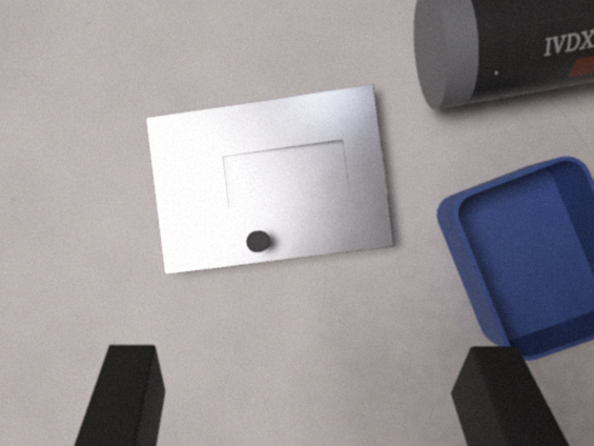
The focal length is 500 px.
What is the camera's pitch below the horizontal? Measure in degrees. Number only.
89

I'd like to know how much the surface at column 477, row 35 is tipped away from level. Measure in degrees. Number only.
12

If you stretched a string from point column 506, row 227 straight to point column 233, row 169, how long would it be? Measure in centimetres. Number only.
17

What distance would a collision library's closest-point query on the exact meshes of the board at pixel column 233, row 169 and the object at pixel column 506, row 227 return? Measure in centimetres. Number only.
3

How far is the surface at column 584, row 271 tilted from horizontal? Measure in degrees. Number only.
0

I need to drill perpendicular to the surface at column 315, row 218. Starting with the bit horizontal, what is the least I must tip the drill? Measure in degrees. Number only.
90

